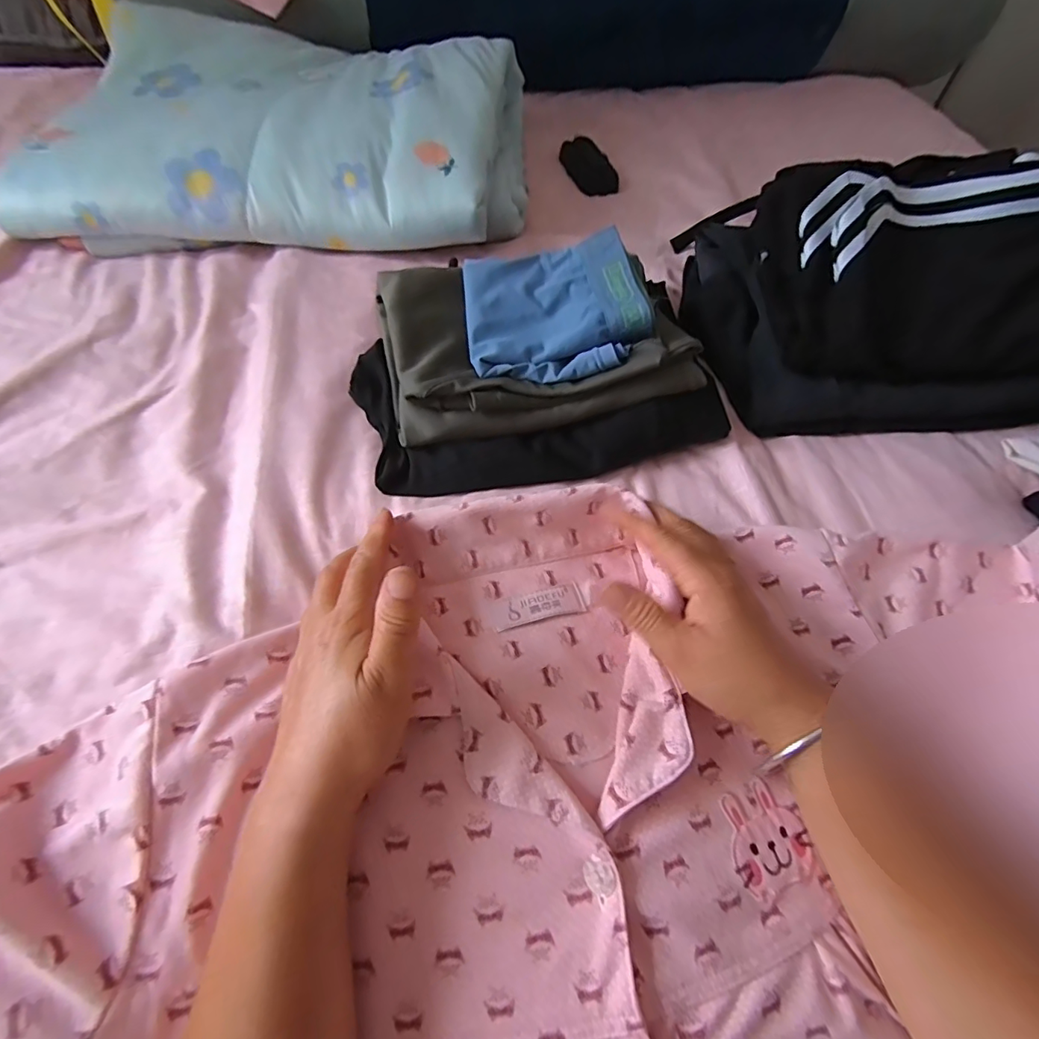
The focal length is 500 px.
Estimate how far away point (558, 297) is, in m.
0.379
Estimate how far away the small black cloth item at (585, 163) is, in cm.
66.5
